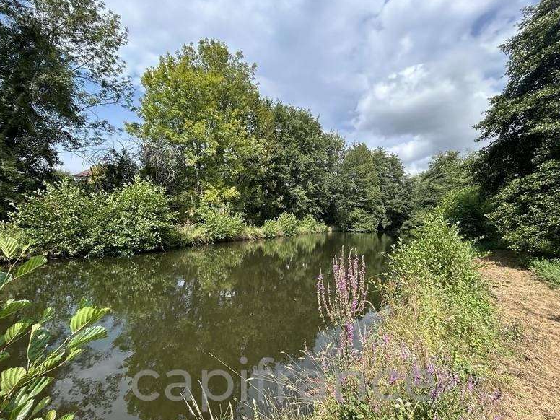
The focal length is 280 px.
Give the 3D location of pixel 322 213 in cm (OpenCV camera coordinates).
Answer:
(540, 40, 3479)

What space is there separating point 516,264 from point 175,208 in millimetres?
18096

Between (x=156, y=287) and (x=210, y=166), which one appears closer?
(x=156, y=287)

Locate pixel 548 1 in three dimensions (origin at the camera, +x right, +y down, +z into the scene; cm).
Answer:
(929, -724, 971)

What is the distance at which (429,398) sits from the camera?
2106 mm

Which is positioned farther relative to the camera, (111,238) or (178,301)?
(111,238)

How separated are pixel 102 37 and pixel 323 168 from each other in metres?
22.4

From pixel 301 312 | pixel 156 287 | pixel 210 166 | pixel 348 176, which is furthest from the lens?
pixel 348 176

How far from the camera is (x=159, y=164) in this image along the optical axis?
60.4ft

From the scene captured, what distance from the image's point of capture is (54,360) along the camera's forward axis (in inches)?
31.9

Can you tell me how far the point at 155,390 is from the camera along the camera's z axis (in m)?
3.66

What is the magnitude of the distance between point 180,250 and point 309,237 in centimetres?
1414

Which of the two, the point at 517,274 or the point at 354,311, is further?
the point at 517,274

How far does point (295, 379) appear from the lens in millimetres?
4062

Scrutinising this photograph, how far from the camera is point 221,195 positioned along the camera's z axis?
20.3 metres

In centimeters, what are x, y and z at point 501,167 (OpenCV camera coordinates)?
(947, -184, 1191)

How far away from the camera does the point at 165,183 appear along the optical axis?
18.8 meters

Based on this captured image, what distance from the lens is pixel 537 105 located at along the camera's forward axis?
933 cm

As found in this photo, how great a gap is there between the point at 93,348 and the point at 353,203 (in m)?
35.0

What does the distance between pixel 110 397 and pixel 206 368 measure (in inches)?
48.9

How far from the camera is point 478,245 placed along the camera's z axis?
13.6 m

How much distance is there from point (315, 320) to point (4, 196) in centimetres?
1312

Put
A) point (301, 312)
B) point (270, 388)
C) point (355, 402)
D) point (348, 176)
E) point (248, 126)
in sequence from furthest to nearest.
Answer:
point (348, 176), point (248, 126), point (301, 312), point (270, 388), point (355, 402)
